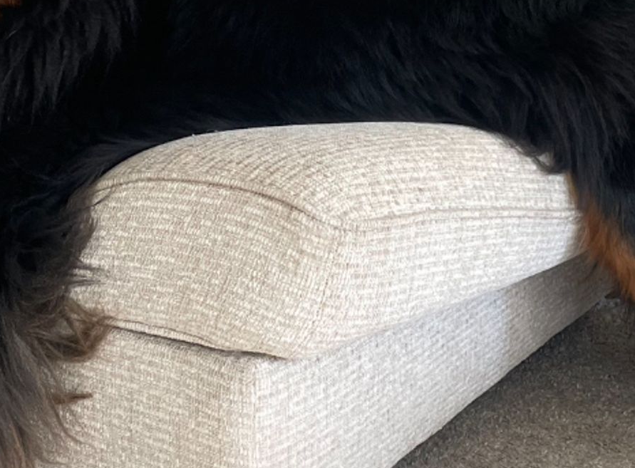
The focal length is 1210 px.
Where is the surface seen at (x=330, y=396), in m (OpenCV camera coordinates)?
(0.01, 0.17, 1.28)

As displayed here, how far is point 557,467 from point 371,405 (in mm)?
374

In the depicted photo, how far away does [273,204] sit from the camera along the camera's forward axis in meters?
1.17

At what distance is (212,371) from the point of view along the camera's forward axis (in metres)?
1.19

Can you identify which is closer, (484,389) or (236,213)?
(236,213)

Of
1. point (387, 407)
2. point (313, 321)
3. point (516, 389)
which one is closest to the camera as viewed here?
point (313, 321)

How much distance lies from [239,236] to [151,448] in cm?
25

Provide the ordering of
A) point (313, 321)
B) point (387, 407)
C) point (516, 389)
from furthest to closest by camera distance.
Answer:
1. point (516, 389)
2. point (387, 407)
3. point (313, 321)

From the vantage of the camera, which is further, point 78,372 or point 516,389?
point 516,389

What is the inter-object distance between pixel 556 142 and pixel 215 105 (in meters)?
0.40

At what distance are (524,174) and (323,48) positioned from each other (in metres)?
0.28

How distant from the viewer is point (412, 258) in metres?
1.23

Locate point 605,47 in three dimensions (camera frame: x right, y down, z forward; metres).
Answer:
(0.34, -0.22, 1.45)

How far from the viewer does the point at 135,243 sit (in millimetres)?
1223

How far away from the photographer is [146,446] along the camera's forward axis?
1.25 m

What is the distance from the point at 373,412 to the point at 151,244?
1.07 feet

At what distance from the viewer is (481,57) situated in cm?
147

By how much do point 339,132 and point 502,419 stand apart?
0.60m

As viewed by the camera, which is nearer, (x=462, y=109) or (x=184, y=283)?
(x=184, y=283)

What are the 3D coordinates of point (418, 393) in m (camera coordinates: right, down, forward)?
(0.12, 0.19, 1.43)

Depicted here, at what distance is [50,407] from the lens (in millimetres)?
1262

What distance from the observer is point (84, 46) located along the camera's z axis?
1.38 meters

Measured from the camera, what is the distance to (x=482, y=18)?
1468mm
